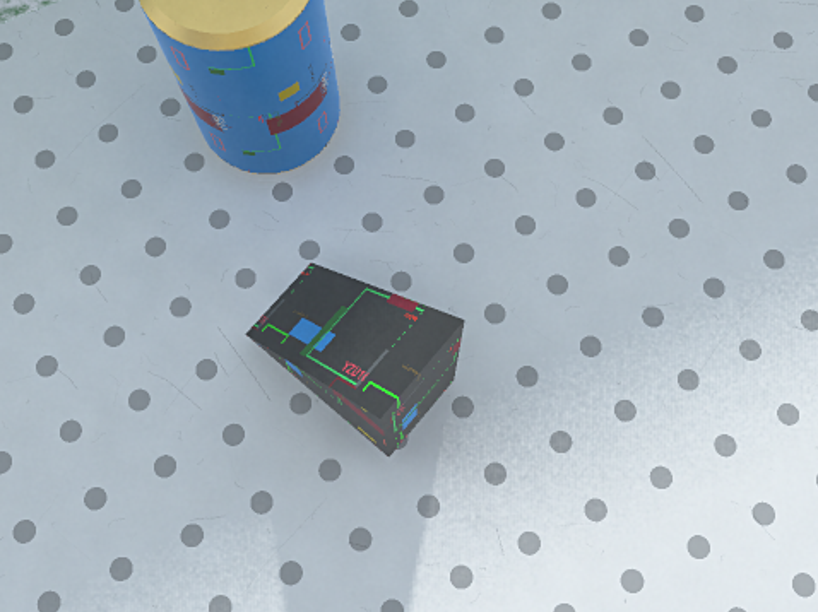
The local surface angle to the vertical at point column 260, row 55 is 0°.
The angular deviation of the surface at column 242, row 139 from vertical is 0°.
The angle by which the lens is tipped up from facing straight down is 15°.
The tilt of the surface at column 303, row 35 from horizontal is 90°.
